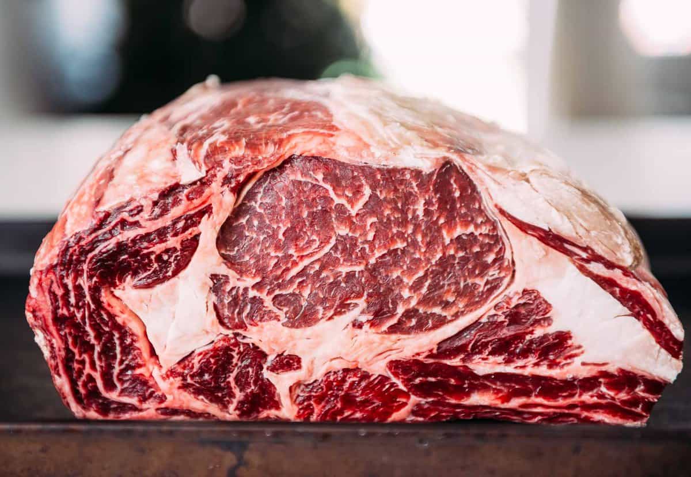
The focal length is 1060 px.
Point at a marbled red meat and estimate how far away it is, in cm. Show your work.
Pixel: (345, 272)
Opposite edges: (41, 248), (664, 301)
Size in the image = √((664 − 41)² + (301 − 248)²) = 625 px
Real size ≈ 26.0 cm
Depth = focal length × real size / size in the image = 1060 × 26.0 / 625 = 44.1 cm
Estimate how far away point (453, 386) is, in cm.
44.6
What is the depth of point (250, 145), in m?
0.43
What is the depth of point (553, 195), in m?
0.43
